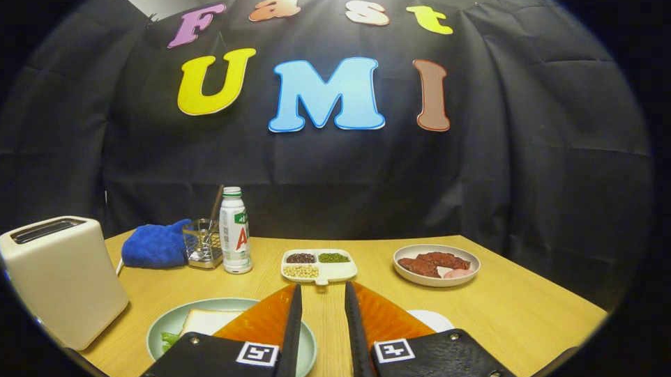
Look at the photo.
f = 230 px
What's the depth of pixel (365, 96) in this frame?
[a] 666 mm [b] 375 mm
[a] 666 mm
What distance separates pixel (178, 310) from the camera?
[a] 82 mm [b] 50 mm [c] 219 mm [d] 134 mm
[c] 219 mm
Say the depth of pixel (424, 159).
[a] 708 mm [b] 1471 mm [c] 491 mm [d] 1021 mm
[a] 708 mm
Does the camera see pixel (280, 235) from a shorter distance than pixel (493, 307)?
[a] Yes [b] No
[b] No
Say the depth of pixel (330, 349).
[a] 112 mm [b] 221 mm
[b] 221 mm
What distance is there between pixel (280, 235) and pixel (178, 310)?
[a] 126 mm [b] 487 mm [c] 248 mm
[b] 487 mm
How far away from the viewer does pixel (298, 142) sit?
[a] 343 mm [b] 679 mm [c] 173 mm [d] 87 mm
[b] 679 mm
